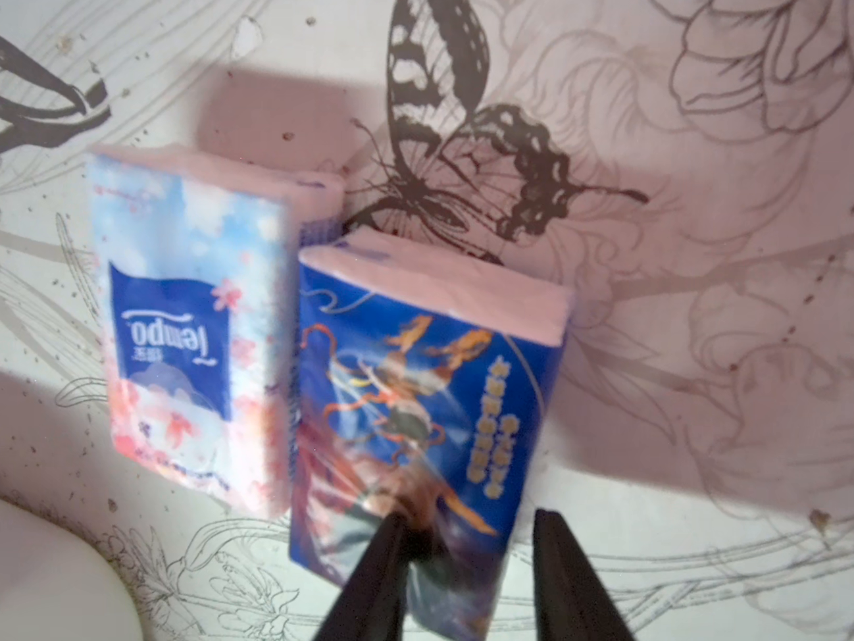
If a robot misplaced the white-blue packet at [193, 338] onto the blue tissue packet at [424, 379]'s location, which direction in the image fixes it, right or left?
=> left
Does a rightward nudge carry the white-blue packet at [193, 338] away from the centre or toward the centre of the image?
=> toward the centre
